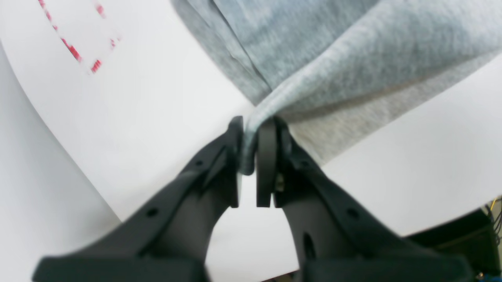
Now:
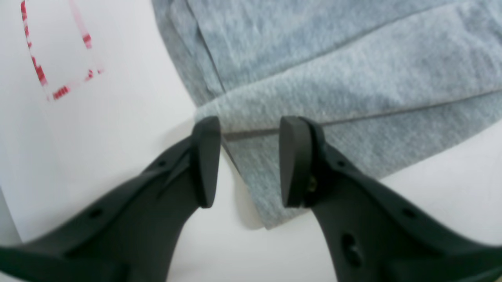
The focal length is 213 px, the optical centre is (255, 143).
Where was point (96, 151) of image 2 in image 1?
[135, 111]
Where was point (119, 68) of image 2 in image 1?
[133, 33]
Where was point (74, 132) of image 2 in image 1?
[114, 98]
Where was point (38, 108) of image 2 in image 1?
[82, 82]
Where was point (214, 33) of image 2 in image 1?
out of view
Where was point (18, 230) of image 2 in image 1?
[96, 181]
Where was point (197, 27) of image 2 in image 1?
out of view
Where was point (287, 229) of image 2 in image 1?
hidden
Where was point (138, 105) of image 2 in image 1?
[157, 64]
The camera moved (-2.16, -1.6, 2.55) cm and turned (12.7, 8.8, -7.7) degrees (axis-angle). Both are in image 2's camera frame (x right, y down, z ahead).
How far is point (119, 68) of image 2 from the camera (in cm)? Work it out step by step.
In image 1: (133, 33)
Lens distortion: small
Corrected for the turn = (133, 33) rotated by (-12.7, -8.8, 7.7) degrees = (113, 63)
Parallax in x = 113 - 119 = -6 px, too small to triangulate
Estimated depth ≈ 22.1 cm
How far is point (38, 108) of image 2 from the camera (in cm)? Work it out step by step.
In image 1: (82, 82)
Lens distortion: small
Corrected for the turn = (82, 82) rotated by (-12.7, -8.8, 7.7) degrees = (40, 99)
Parallax in y = 99 - 108 = -9 px, too small to triangulate
Estimated depth ≈ 24.5 cm
